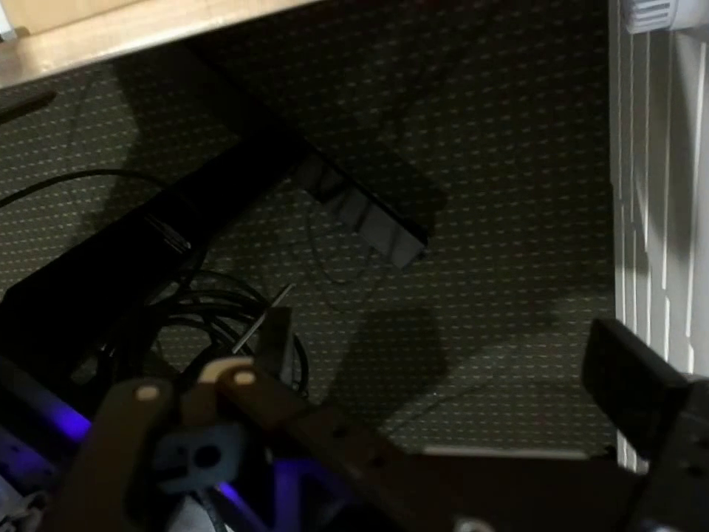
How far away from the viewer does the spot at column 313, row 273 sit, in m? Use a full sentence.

The distance between the lens and the spot at column 313, row 273 is 1.120m.

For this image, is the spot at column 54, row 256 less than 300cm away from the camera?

Yes

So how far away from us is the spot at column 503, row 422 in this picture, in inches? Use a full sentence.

The spot at column 503, row 422 is at a depth of 46.1in.

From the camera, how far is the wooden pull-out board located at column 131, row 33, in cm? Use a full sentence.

Measured from the camera, the wooden pull-out board located at column 131, row 33 is 25.6cm away.

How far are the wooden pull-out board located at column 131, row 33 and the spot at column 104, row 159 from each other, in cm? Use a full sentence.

Taking depth into account, the wooden pull-out board located at column 131, row 33 and the spot at column 104, row 159 are 101.4cm apart.

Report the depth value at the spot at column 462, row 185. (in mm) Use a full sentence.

The z-distance from the camera to the spot at column 462, row 185 is 946mm.

